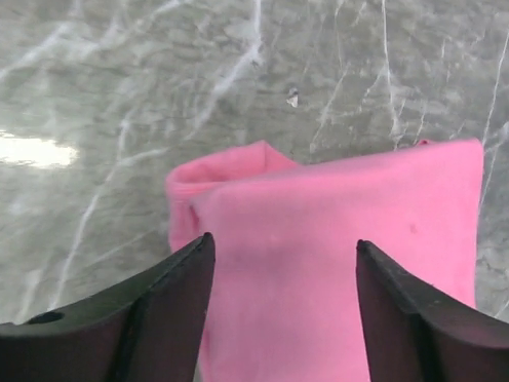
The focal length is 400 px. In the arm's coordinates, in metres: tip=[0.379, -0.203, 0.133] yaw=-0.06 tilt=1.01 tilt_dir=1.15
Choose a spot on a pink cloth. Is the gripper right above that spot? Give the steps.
Pink cloth: at (284, 364)
Where the gripper would land: (211, 234)
Offset right in the picture ~ 0.051 m
Offset up in the picture ~ -0.084 m
Picture right, in the arm's axes = (cos(yaw), sin(yaw)) = (cos(-0.06), sin(-0.06)) = (0.998, -0.060)
Picture up, in the arm's axes = (-sin(yaw), cos(yaw)) = (0.060, 0.998)
Move = offset right * picture right + offset up * picture up = 0.051 * (0.998, -0.060) + (-0.084) * (0.060, 0.998) = (0.046, -0.087) m
Target = tip + move = (0.379, -0.203) + (0.046, -0.087) = (0.425, -0.290) m
Length of the move = sqrt(0.046**2 + (-0.087)**2) = 0.098 m
Lined up (within 0.02 m)? 0.098 >= 0.02, so no
